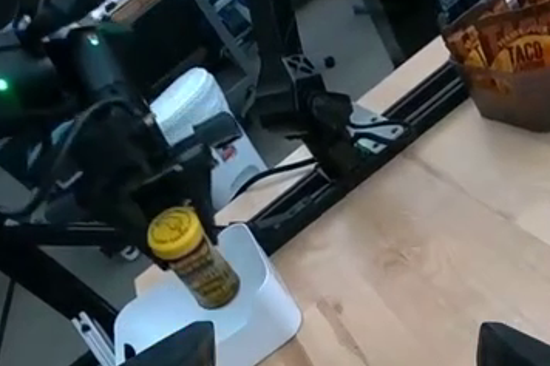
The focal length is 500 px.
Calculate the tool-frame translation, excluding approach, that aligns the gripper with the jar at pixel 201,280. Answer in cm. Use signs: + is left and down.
(+9.7, +12.5)
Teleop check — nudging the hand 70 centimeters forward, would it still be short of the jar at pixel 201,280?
No.
